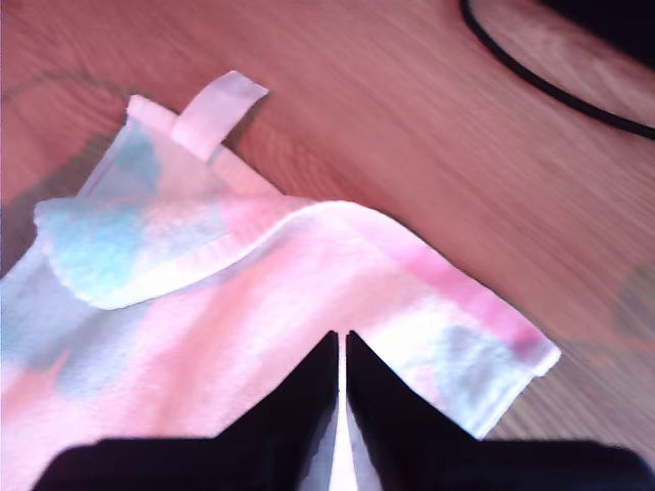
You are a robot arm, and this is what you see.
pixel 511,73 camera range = 19.7 centimetres.
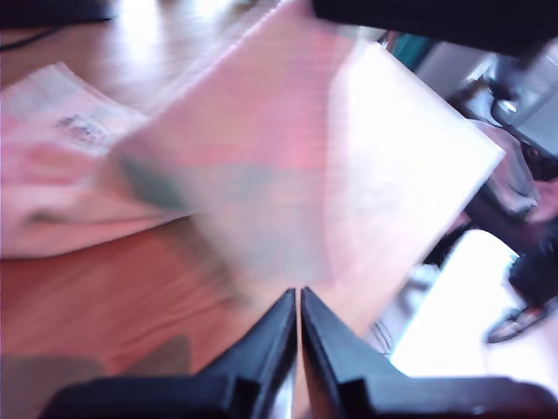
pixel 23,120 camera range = 33.4 centimetres.
